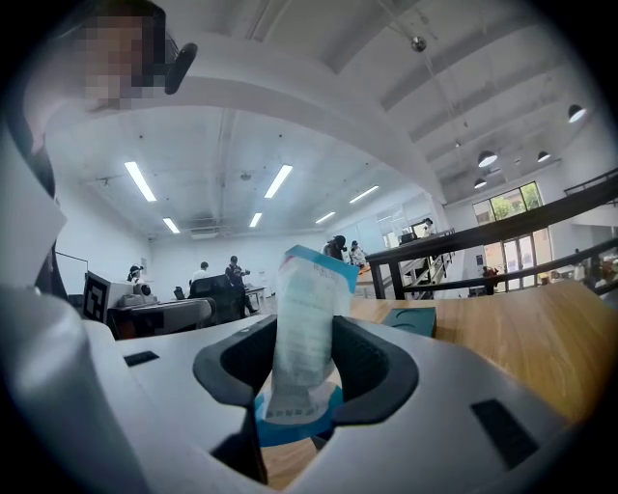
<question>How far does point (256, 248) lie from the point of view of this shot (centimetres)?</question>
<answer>Somewhere near 641.0 cm.</answer>
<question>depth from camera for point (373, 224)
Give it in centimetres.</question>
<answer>It's 569.5 cm away.</answer>
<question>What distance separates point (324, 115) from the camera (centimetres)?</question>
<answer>I'd estimate 97.1 cm.</answer>
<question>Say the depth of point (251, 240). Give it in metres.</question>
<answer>About 6.355 m.</answer>
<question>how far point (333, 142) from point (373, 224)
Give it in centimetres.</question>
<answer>They're about 365.0 cm apart.</answer>
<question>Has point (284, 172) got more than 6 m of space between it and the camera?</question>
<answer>no</answer>
